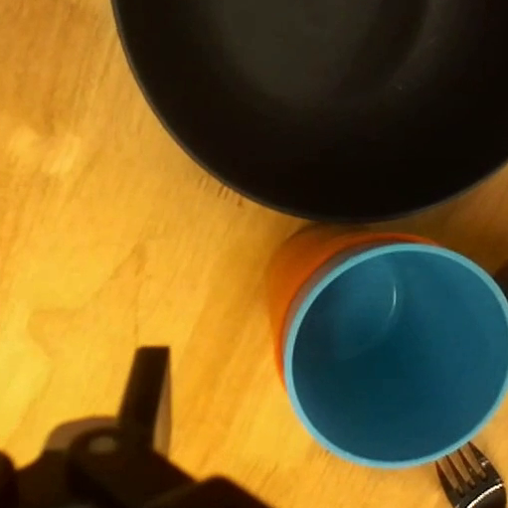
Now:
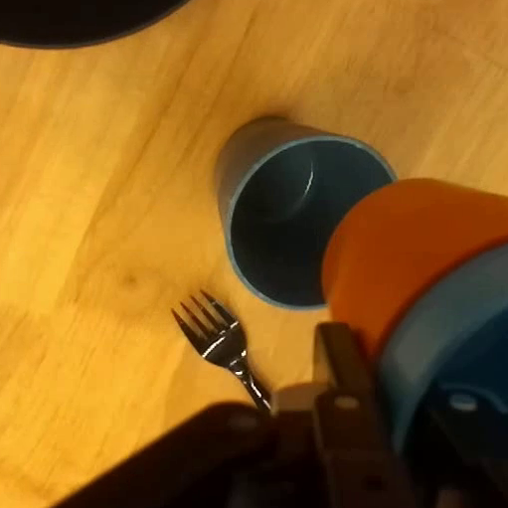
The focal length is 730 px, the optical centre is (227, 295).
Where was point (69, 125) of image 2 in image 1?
hidden
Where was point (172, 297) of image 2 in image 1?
hidden
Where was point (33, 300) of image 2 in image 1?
[283, 453]
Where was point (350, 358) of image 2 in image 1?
on the gripper
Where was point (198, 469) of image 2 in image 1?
on the gripper
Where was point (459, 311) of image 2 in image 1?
moved
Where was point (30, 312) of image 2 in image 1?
[279, 465]
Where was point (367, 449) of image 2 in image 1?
on the gripper
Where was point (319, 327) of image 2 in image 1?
moved
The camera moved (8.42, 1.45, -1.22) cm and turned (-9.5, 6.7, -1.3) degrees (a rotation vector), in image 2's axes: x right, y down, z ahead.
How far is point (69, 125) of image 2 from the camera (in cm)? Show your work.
In image 1: hidden, so can't triangulate
Depth by eye ≈ 34.5 cm
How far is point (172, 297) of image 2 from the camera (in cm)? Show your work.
In image 1: hidden, so can't triangulate
Depth by eye ≈ 39.3 cm
